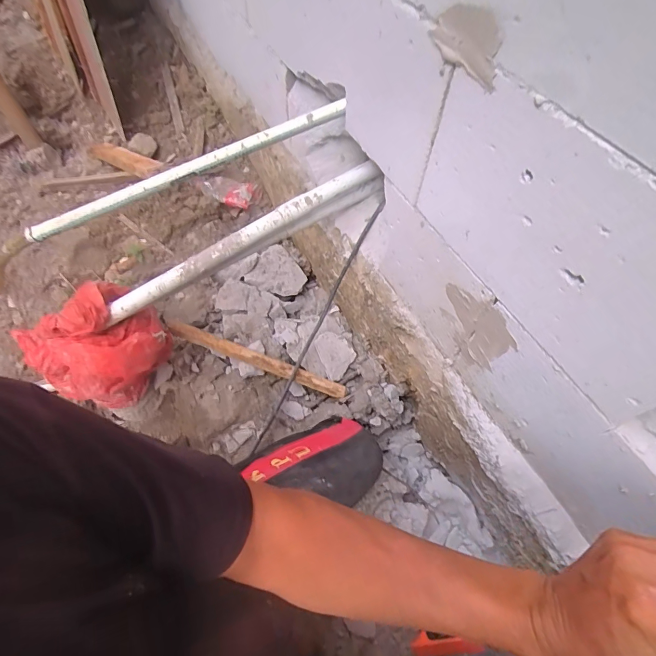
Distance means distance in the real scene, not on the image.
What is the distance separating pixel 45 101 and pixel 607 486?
199.3 cm

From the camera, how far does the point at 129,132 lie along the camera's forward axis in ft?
4.508

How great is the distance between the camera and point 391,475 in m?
0.732

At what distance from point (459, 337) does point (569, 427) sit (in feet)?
0.593

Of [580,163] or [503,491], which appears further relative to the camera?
[503,491]

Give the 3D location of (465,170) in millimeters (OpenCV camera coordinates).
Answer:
(152, -174, 413)

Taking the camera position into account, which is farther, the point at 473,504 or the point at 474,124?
the point at 473,504

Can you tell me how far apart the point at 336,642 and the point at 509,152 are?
80.3 centimetres

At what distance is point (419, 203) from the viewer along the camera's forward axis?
507 mm

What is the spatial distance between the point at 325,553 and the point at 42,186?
4.616ft

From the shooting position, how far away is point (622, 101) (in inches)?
10.05

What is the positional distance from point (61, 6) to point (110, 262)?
1169mm

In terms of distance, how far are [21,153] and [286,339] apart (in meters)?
1.323

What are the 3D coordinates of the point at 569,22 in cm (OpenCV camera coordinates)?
(17.0, -21.5, 26.3)

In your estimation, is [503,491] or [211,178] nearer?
[503,491]

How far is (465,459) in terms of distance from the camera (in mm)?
647

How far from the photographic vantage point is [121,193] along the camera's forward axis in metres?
0.563

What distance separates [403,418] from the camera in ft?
2.608

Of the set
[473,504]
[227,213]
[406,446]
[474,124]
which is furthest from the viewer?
[227,213]

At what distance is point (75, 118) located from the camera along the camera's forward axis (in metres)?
1.429

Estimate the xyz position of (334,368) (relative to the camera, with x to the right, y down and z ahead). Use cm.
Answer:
(1.3, 8.8, 82.2)

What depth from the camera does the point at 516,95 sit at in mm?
319

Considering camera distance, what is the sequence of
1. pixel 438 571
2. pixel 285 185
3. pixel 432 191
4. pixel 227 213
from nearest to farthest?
pixel 438 571, pixel 432 191, pixel 285 185, pixel 227 213
